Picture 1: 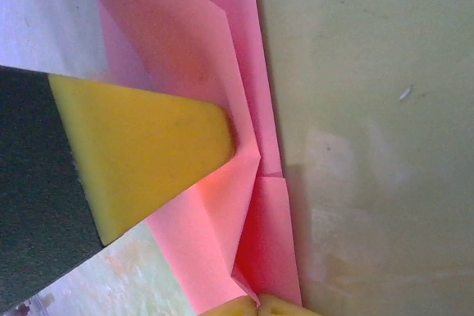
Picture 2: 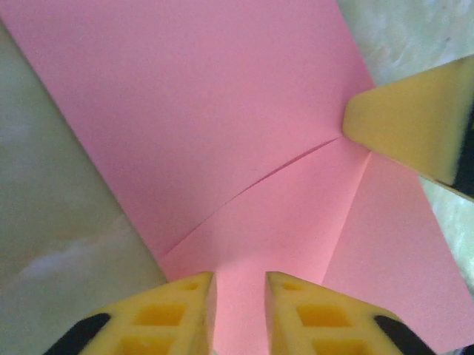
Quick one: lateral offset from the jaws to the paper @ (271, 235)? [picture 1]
Right by 0.004 m
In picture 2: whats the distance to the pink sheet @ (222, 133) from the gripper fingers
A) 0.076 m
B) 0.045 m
B)
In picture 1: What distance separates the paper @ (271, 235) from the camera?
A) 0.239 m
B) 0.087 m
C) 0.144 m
B)
